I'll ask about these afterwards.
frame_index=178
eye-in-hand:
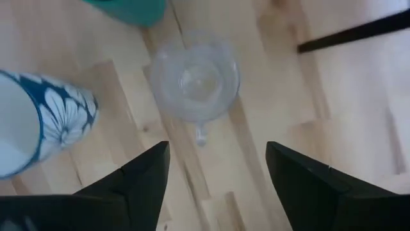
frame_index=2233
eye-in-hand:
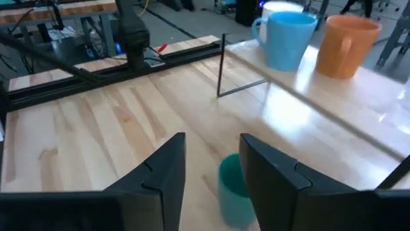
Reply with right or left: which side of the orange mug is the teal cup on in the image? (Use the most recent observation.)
left

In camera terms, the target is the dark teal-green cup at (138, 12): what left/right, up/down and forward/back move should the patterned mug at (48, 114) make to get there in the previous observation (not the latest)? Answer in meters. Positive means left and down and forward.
[-0.063, -0.086, 0.018]

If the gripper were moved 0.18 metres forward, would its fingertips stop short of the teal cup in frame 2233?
No.

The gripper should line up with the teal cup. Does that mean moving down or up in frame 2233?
down

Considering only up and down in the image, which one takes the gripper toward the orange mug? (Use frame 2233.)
up

